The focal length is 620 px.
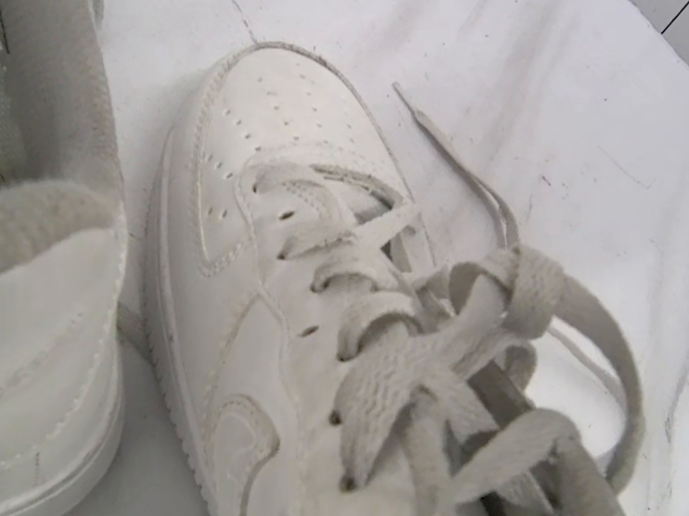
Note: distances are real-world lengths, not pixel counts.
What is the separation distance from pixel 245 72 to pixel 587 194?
0.609 feet

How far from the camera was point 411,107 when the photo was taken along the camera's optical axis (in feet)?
0.981

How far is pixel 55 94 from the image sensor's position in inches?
4.94

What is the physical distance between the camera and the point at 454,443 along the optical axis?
0.096 meters

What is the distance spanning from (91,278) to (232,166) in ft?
0.278

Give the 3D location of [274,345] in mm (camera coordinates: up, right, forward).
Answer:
(-17, -15, 128)

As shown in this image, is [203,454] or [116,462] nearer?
[203,454]

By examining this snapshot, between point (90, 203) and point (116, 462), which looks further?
point (116, 462)

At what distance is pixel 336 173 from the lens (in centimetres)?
19.1

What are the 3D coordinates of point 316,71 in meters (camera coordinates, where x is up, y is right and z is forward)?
(0.058, -0.010, 0.229)

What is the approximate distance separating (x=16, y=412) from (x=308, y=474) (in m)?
0.051

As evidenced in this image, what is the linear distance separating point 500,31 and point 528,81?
0.031 meters

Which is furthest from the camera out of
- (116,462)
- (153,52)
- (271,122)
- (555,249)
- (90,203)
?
(555,249)

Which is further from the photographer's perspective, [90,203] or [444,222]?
[444,222]

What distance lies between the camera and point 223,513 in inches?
4.98

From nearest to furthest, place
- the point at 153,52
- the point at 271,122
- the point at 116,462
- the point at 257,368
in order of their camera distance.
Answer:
the point at 257,368 < the point at 116,462 < the point at 271,122 < the point at 153,52

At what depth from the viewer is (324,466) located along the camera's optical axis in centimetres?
9.6

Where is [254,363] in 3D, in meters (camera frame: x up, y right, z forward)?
(-0.021, -0.019, 0.128)

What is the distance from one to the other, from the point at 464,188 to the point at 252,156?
0.425 feet

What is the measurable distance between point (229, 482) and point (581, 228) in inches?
9.23

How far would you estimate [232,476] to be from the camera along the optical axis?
0.119m

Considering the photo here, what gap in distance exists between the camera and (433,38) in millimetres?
333

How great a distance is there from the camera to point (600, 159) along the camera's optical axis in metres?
0.338
